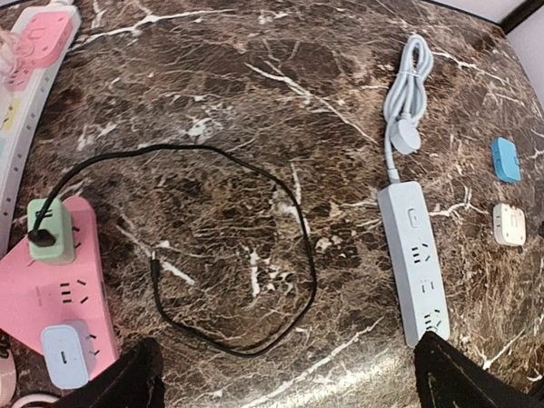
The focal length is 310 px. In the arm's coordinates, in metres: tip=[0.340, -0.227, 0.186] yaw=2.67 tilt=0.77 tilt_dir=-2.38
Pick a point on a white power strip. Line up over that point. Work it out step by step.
White power strip: at (402, 204)
Spot straight below the gripper: (229, 311)
Error right in the picture ≈ 0.164 m
Error up in the picture ≈ 0.096 m
Picture right, in the arm's axes = (cos(yaw), sin(yaw)) = (cos(2.67), sin(2.67)) = (-0.891, 0.454)
Picture up, in the arm's axes = (-sin(yaw), cos(yaw)) = (-0.454, -0.891)
Move = error right * picture right + error up * picture up = 0.164 * (-0.891, 0.454) + 0.096 * (-0.454, -0.891) = (-0.190, -0.011) m
New position = tip + move = (0.340, -0.227) + (-0.190, -0.011) = (0.150, -0.238) m
Distance to move = sqrt((-0.190)^2 + (-0.011)^2) = 0.190 m
Lined up already (within 0.02 m)? 0.190 >= 0.02, so no
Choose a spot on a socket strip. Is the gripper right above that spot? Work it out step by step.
Socket strip: at (47, 30)
Spot straight below the gripper: (229, 311)
Error right in the picture ≈ -0.205 m
Error up in the picture ≈ 0.246 m
Picture right, in the arm's axes = (cos(yaw), sin(yaw)) = (cos(2.67), sin(2.67)) = (-0.891, 0.454)
Picture up, in the arm's axes = (-sin(yaw), cos(yaw)) = (-0.454, -0.891)
Move = error right * picture right + error up * picture up = -0.205 * (-0.891, 0.454) + 0.246 * (-0.454, -0.891) = (0.071, -0.312) m
New position = tip + move = (0.340, -0.227) + (0.071, -0.312) = (0.411, -0.539) m
Distance to move = sqrt(0.071^2 + (-0.312)^2) = 0.320 m
Lined up (within 0.02 m)? 0.320 >= 0.02, so no
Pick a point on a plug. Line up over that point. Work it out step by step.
Plug: at (51, 242)
Spot straight below the gripper: (229, 311)
Error right in the picture ≈ -0.124 m
Error up in the picture ≈ 0.042 m
Picture right, in the arm's axes = (cos(yaw), sin(yaw)) = (cos(2.67), sin(2.67)) = (-0.891, 0.454)
Picture up, in the arm's axes = (-sin(yaw), cos(yaw)) = (-0.454, -0.891)
Move = error right * picture right + error up * picture up = -0.124 * (-0.891, 0.454) + 0.042 * (-0.454, -0.891) = (0.091, -0.094) m
New position = tip + move = (0.340, -0.227) + (0.091, -0.094) = (0.431, -0.321) m
Distance to move = sqrt(0.091^2 + (-0.094)^2) = 0.131 m
Lined up already (within 0.02 m)? 0.131 >= 0.02, so no
